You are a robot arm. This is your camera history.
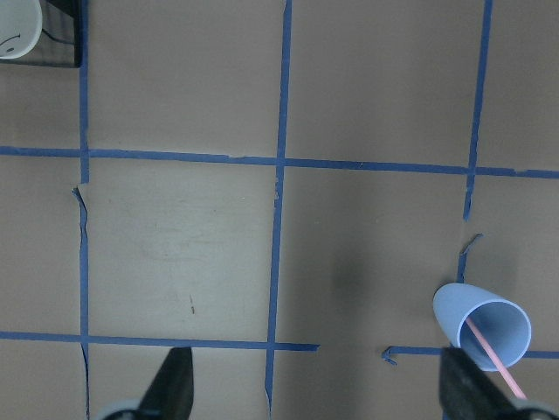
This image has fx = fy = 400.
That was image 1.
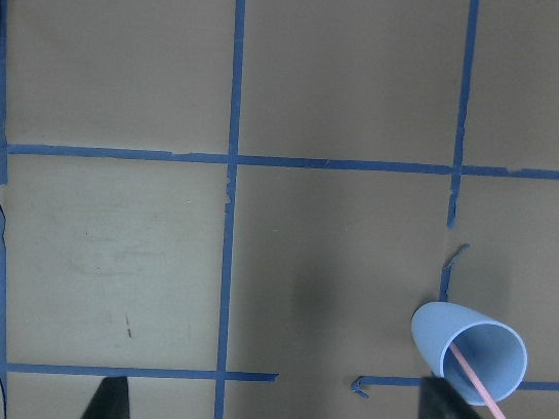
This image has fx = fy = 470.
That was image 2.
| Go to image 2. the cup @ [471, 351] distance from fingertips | 42.0 cm |
